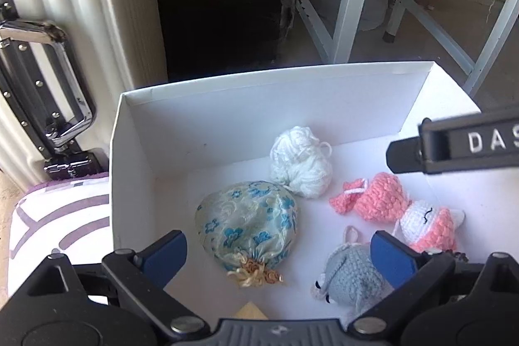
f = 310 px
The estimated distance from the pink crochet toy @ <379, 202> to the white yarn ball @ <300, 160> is 8 centimeters.
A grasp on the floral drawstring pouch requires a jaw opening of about 8 centimeters.
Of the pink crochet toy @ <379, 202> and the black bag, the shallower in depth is the pink crochet toy.
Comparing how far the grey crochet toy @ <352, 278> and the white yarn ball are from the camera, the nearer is the grey crochet toy.
